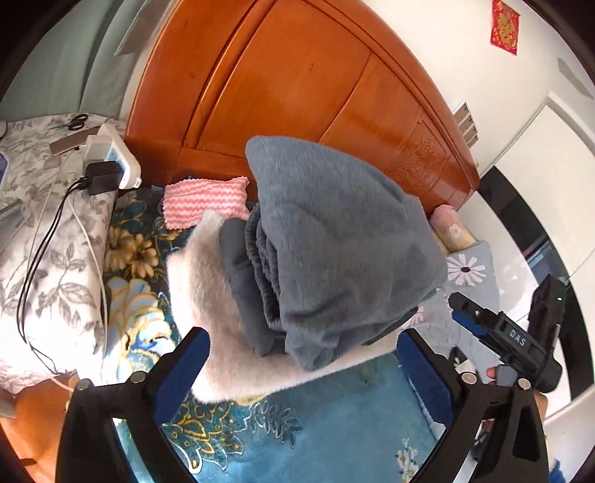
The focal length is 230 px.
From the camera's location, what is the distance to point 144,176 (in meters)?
0.396

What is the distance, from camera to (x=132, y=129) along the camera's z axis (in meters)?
0.306

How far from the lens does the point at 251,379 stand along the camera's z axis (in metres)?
0.190

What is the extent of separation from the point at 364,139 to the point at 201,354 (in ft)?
2.088

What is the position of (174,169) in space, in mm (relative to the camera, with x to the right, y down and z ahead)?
(-282, -204, 424)

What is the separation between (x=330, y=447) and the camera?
318mm

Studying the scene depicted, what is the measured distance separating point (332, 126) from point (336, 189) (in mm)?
407

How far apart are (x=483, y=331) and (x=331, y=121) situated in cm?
53.5

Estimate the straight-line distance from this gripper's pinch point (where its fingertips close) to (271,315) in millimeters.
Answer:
67

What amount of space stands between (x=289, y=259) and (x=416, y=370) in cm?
10.8

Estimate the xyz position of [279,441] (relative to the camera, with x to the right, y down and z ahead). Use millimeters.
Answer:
(-34, 291, 284)

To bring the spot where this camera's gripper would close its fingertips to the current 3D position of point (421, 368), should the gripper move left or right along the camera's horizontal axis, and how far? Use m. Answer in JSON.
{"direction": "right", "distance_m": 0.053}

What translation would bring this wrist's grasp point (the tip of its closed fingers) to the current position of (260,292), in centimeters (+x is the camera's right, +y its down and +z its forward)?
(-3.8, -0.5, 8.4)

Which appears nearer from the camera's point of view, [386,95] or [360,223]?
[360,223]

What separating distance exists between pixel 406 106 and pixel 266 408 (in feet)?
2.644

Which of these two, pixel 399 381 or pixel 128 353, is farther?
pixel 399 381

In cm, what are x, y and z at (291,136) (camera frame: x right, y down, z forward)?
(-2.1, -29.2, 47.8)

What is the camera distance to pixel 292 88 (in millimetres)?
381

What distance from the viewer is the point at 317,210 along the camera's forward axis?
0.569ft

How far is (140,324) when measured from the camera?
0.269 m

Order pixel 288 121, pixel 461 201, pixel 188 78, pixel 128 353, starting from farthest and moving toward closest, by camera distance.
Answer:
pixel 461 201 → pixel 288 121 → pixel 188 78 → pixel 128 353

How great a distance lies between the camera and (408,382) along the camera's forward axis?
21.21 inches

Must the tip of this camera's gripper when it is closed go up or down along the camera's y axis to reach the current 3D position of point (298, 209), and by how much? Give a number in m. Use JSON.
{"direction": "up", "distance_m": 0.073}

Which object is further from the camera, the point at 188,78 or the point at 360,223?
the point at 188,78

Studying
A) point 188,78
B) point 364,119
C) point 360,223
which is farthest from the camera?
point 364,119

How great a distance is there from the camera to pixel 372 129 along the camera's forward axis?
53.2cm

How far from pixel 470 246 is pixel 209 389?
1169 mm
